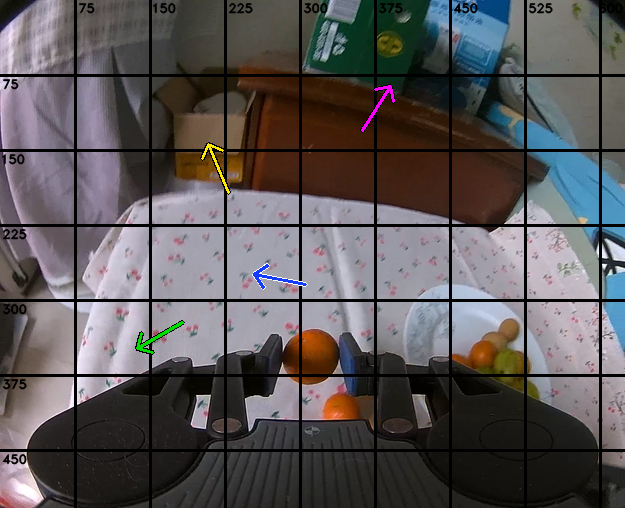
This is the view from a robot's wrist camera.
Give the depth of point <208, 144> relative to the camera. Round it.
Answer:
44 cm
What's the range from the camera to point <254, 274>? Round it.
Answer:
28 cm
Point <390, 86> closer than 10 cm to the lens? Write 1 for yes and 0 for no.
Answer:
0
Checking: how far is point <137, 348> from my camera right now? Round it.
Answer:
19 cm
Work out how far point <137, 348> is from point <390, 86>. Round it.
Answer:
36 cm
